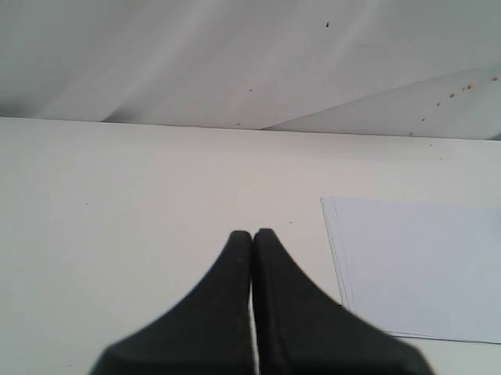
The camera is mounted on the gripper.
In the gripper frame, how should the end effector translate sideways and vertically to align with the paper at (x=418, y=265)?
Right: 17.4 centimeters, down: 16.3 centimeters

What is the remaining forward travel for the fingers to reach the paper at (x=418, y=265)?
~24.3 centimeters

